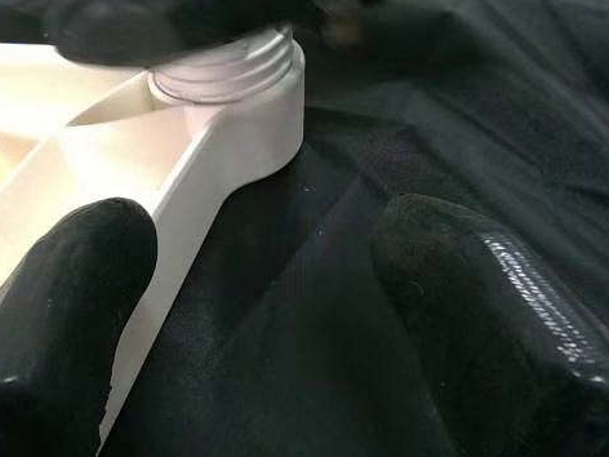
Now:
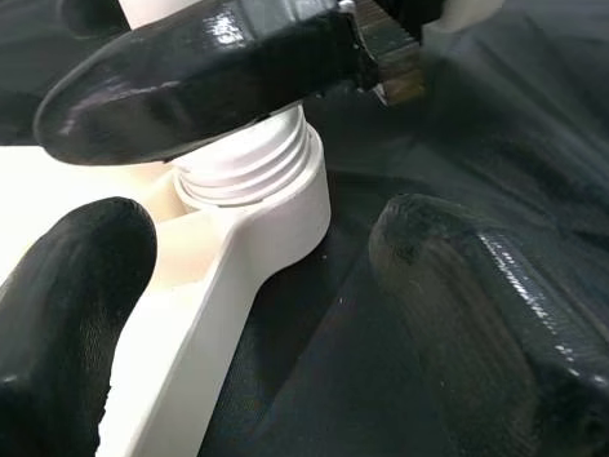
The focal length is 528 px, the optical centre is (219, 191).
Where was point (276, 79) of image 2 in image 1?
moved
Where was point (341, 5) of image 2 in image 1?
moved
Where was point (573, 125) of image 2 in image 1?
[571, 86]
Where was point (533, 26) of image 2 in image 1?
out of view
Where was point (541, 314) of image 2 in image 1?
on the gripper
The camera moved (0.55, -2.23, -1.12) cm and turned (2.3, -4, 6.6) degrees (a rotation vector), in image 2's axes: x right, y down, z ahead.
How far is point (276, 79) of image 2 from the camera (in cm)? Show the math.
Match in image 1: it moved, so can't triangulate
Depth ≈ 10.9 cm
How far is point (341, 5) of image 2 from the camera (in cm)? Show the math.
Match in image 1: it moved, so can't triangulate
Depth ≈ 10.5 cm
